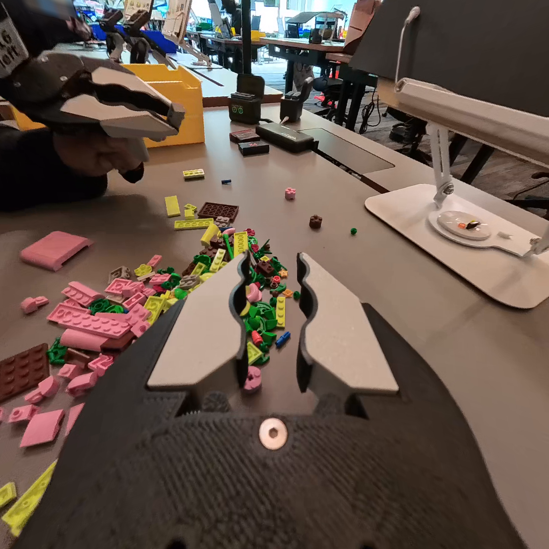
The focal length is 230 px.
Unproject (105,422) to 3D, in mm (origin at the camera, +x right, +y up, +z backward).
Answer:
(-41, -35, -55)

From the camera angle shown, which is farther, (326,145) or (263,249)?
(326,145)

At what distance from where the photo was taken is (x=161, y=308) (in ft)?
0.635

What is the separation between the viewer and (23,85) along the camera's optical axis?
8.35 inches

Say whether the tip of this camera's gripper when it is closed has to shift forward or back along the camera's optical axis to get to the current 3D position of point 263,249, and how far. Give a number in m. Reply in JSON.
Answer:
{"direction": "forward", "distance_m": 0.109}

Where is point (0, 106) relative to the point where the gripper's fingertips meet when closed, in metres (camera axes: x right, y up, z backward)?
(-0.617, 0.364, -0.367)

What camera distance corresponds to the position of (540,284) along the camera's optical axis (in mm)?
247

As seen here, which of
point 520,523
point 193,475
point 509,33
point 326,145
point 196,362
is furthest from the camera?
point 326,145

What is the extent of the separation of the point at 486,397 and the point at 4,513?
0.304 metres

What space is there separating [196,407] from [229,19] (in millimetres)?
5684

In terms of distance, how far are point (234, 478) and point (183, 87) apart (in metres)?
0.536

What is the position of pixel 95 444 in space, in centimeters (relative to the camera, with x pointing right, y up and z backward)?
(-4.0, -3.8, -5.1)

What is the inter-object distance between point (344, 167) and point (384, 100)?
16.7cm

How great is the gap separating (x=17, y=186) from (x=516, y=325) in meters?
0.569

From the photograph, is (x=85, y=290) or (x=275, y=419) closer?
(x=275, y=419)

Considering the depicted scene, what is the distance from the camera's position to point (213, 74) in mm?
975

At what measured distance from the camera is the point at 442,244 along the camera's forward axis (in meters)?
0.288

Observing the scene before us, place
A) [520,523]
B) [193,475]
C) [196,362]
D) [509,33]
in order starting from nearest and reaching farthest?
[193,475], [196,362], [520,523], [509,33]

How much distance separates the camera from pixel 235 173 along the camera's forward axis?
15.80 inches

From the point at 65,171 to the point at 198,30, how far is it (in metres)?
5.436

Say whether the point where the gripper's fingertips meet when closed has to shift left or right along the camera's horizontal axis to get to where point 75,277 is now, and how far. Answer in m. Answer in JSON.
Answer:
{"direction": "left", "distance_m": 0.196}

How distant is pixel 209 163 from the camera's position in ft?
1.386

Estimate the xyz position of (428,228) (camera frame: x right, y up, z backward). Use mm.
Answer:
(206, 61, -308)

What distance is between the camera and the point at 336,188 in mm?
381

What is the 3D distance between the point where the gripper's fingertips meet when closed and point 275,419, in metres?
0.111

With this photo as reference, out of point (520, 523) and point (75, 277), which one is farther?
point (75, 277)

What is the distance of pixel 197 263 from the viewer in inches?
9.35
